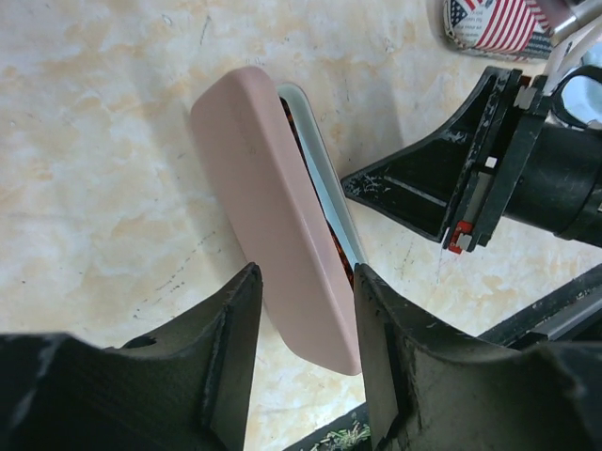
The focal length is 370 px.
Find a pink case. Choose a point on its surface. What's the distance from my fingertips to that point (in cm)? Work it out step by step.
Where the fingertips would meet: pixel (308, 273), depth ≈ 14.9 cm
Pink case: pixel (249, 150), depth ≈ 17.6 cm
Ahead = object depth - fingertip depth = 17.6 - 14.9 = 2.7 cm
Right of the fingertips ≈ -2.8 cm
Down from the fingertips ≈ -5.5 cm
Distance = √(ahead² + right² + down²) = √(2.7² + (-2.8)² + (-5.5)²) = 6.7 cm
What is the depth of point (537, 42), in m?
0.324
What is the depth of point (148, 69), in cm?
21.3
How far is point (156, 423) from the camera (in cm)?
6.3
